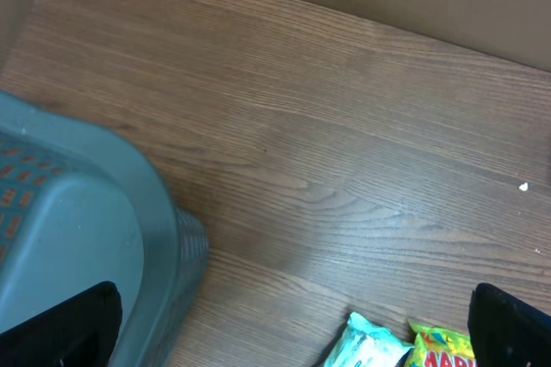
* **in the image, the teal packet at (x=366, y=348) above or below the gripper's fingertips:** below
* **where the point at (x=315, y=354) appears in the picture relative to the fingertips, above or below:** below
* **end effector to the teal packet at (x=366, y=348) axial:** 192 mm
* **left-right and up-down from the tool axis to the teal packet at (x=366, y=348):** 90 mm right, 271 mm down
